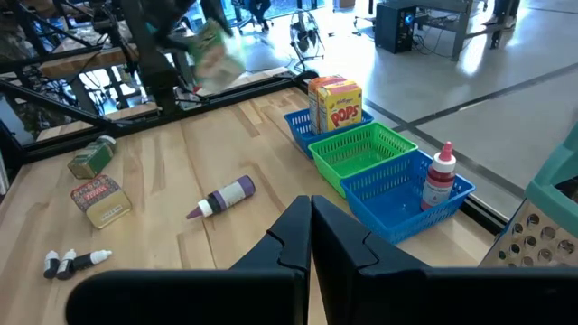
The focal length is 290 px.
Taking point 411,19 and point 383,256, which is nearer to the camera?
point 383,256

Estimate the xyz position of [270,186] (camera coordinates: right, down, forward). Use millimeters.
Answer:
(-31, 45, 532)

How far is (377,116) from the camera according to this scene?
2.30 meters

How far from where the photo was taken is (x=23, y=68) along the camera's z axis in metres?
1.47

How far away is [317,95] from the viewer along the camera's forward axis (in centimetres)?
54.9

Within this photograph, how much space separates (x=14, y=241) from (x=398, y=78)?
2945mm

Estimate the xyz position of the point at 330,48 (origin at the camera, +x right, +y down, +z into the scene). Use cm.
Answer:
(54.5, -145.0, 375.7)

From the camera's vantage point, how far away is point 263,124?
0.72 m

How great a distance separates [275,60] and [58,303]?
332.5 cm

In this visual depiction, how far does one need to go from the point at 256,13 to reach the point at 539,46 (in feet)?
11.82

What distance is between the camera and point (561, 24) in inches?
133.10

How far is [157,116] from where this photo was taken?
77.6 cm

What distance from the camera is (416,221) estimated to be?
0.38 meters

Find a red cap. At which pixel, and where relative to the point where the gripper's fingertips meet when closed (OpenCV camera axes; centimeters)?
(446, 152), offset (19.4, -3.1, 26.7)

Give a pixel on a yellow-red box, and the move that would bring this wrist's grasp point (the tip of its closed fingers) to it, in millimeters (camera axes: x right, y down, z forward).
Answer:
(336, 105), offset (78, -120, 423)

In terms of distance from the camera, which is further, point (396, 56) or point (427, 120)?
point (396, 56)

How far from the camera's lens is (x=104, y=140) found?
66.3cm

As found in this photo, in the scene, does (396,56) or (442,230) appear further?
(396,56)

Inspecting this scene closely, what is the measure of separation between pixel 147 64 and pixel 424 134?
1.87 metres
